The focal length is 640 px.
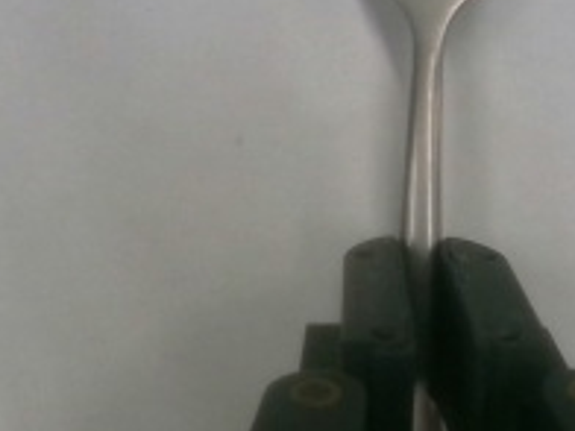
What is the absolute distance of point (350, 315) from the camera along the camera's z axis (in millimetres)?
77

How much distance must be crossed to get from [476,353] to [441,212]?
0.142 feet

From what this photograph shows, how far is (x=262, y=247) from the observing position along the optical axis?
4.75 inches

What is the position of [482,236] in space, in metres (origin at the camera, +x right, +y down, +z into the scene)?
(0.035, 0.004, 0.112)

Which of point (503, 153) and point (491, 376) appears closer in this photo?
point (491, 376)

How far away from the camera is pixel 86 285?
0.13 meters

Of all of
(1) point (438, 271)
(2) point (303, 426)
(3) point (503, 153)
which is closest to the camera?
(2) point (303, 426)

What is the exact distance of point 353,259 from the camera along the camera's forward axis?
0.09 meters

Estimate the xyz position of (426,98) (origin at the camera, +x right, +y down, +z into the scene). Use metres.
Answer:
(0.025, -0.021, 0.113)

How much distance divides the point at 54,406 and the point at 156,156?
2.03 inches

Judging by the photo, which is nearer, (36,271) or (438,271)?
(438,271)

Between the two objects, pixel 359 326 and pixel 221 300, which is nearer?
pixel 359 326

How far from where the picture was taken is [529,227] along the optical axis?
11.3 cm

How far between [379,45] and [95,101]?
5.5 centimetres

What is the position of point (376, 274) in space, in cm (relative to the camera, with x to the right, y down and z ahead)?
(1.2, 0.8, 8.6)

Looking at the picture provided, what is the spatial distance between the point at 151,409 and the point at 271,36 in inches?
2.91

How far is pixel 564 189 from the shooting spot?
11.2 centimetres

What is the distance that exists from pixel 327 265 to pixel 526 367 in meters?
0.06

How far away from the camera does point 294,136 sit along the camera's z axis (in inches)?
4.74

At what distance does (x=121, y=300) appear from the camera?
12.5cm

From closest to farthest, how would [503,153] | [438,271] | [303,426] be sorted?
[303,426] → [438,271] → [503,153]

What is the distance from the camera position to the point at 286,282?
0.393 feet

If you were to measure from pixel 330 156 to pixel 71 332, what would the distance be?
60 mm
